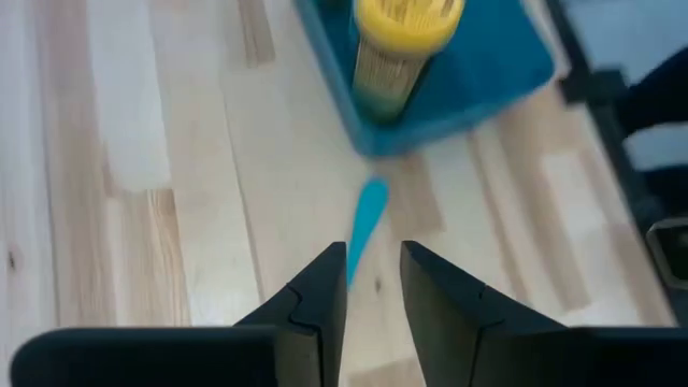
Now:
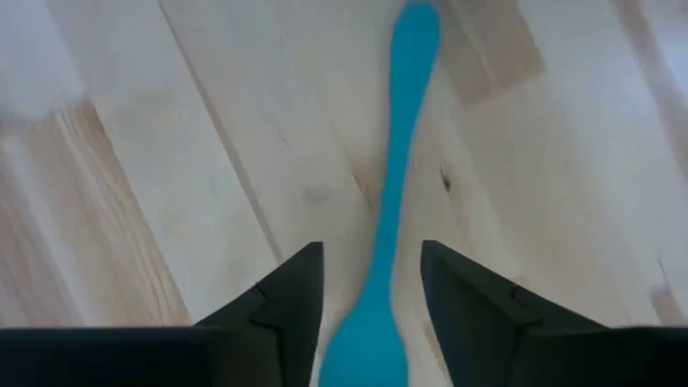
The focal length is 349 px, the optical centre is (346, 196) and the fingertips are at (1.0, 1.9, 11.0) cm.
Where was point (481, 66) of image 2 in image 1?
[408, 220]
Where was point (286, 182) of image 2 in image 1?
[282, 264]
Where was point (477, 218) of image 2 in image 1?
[393, 311]
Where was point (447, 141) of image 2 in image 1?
[382, 260]
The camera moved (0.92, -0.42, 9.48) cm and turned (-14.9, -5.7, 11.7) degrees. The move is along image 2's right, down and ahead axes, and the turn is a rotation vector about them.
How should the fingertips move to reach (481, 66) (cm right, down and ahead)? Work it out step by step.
Same point in image 1: (408, 220)
Lens distortion: small
Corrected for the turn = (408, 220) rotated by (14.9, 5.7, -11.7) degrees = (441, 111)
Shift in y = 111 − 66 = 45 px
Pixels from centre = 111 − 196 = -85 px
Depth = (focal length × move down − pixels from centre × move ahead) ÷ shift = (349 × (-0.42) − (-85) × 9.48) ÷ 45 = (-146.58 − (-805.8)) ÷ 45 = 659.22 ÷ 45 = 14.6 cm
Right of the camera = (x − centre x) × depth ÷ focal length = (481 − 346) × 14.6 ÷ 349 = 5.6 cm
Down from the camera = (y − centre y) × depth ÷ focal length = (66 − 196) × 14.6 ÷ 349 = -5.4 cm
From the fingertips = (right, down, depth) − fingertips = (5.6, -5.4, 14.6) − (1.0, 1.9, 11.0) = (4.6, -7.3, 3.6) cm
Would closing now pinch that exact spot? no
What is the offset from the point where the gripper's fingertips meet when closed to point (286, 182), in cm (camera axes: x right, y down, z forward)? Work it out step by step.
Same point in image 1: (282, 264)
Lens distortion: small
Corrected for the turn = (282, 264) rotated by (14.9, 5.7, -11.7) degrees = (324, 180)
Shift in x = 324 − 286 = 38 px
Pixels from centre = 324 − 346 = -22 px
Depth = (focal length × move right − pixels from centre × move ahead) ÷ shift = (349 × 0.92 − (-22) × 9.48) ÷ 38 = (321.08 − (-208.56)) ÷ 38 = 529.64 ÷ 38 = 13.9 cm
Right of the camera = (x − centre x) × depth ÷ focal length = (286 − 346) × 13.9 ÷ 349 = -2.4 cm
Down from the camera = (y − centre y) × depth ÷ focal length = (182 − 196) × 13.9 ÷ 349 = -0.6 cm
From the fingertips = (right, down, depth) − fingertips = (-2.4, -0.6, 13.9) − (1.0, 1.9, 11.0) = (-3.4, -2.5, 2.9) cm
Would closing now pinch that exact spot? no
